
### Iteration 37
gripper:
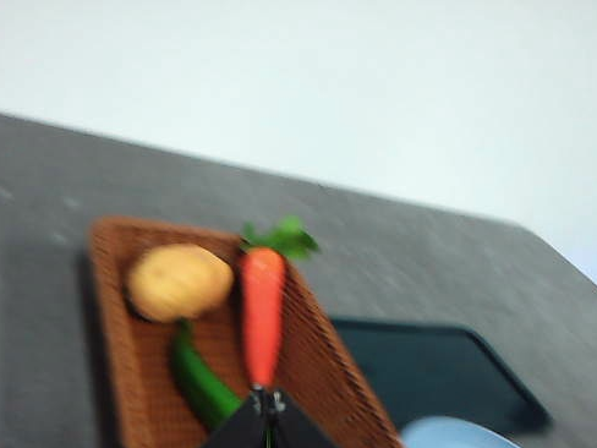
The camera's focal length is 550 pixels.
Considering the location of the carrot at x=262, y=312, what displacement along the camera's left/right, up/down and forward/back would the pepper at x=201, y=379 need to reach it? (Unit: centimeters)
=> right: 4.4, up: 4.6, forward: 7.3

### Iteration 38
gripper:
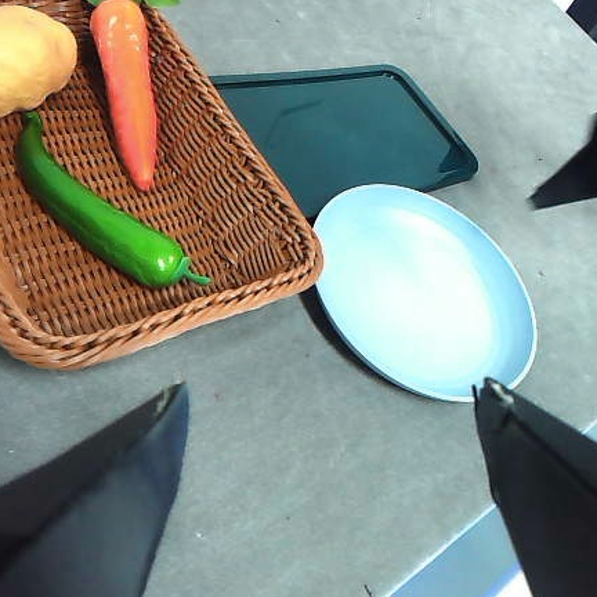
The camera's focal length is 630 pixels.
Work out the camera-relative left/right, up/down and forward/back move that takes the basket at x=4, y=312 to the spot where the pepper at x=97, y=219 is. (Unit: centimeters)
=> right: 1.3, up: 5.1, forward: 7.9
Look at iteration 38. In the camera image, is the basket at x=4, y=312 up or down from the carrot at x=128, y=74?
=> down
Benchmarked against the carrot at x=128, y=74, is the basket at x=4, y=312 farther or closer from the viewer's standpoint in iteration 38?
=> closer
